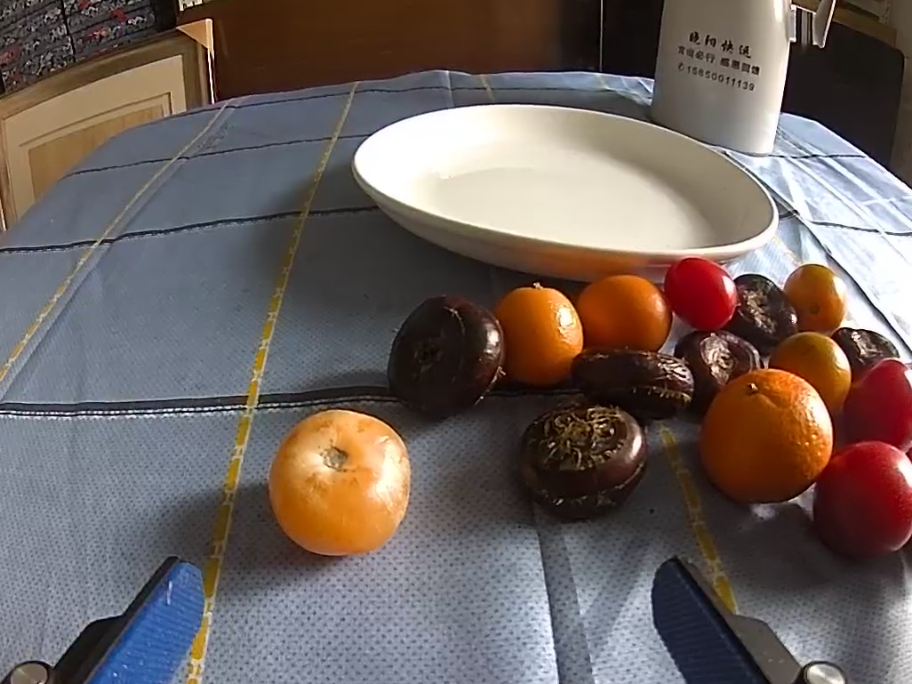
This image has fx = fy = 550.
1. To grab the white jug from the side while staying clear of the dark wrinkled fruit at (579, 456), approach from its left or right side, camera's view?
Right.
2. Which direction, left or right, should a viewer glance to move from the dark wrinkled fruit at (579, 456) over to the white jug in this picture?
Right.
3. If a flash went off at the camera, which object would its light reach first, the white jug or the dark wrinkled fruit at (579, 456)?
The dark wrinkled fruit.
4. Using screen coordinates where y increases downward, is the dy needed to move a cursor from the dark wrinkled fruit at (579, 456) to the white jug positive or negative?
Negative.
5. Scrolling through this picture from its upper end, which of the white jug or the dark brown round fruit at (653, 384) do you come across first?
The white jug.
